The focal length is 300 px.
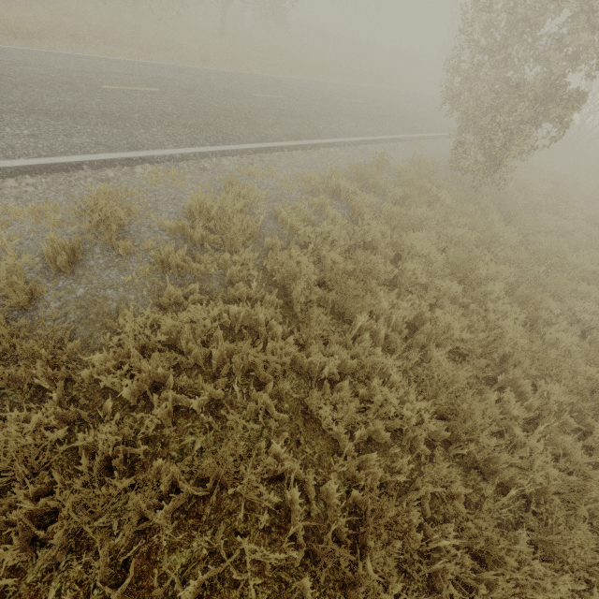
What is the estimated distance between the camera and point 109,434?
8.21ft

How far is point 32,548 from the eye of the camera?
229cm

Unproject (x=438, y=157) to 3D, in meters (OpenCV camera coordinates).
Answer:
(5.54, -5.66, 11.95)

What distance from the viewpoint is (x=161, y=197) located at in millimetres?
5578

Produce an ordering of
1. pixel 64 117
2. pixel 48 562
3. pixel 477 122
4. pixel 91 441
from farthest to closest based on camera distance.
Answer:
pixel 477 122, pixel 64 117, pixel 91 441, pixel 48 562

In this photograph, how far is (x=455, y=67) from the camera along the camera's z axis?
10.6 m

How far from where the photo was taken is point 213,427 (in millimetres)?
3193

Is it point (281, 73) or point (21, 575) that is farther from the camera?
point (281, 73)

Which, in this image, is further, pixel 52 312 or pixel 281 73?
pixel 281 73

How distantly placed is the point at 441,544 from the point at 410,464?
0.73 meters

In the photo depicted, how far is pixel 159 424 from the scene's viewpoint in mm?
3096

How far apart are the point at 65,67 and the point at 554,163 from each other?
23.3 m

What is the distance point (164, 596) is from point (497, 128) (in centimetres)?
1098

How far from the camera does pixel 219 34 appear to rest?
18.4 metres

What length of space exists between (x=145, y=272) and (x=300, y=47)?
28.0 m

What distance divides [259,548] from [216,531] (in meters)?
0.46

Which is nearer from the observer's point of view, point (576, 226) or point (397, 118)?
point (576, 226)

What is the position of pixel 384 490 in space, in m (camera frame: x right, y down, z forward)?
(0.89, 2.02, 3.16)

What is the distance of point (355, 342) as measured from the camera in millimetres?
4324

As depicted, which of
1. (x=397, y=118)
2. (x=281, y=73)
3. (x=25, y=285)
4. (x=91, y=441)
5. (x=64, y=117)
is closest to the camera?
(x=91, y=441)

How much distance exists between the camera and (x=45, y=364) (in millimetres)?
2957

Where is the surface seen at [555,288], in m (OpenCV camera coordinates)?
(5.32, -0.22, 6.22)
